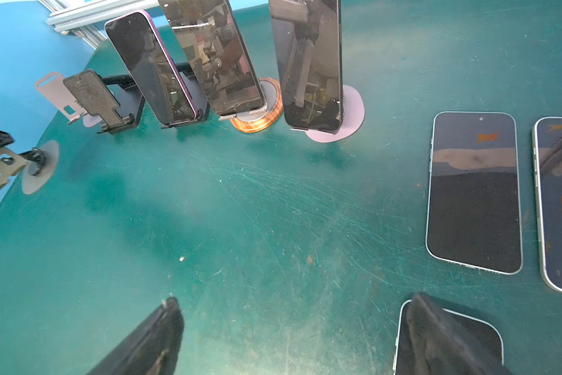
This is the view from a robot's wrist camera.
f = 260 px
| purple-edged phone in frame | Y. |
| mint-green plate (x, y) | Can't see any mint-green plate. |
